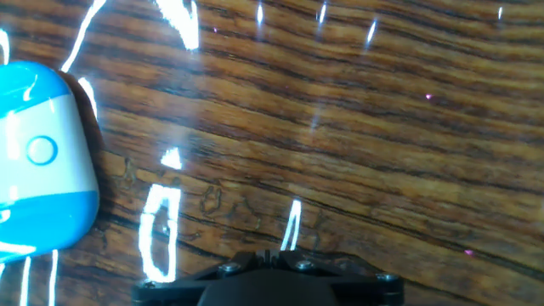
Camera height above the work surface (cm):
34.8
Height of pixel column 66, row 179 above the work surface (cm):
2.6
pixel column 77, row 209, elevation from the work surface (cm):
2.2
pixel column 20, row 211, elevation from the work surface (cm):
3.1
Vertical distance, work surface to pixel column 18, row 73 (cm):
2.5
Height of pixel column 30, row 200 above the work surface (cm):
3.1
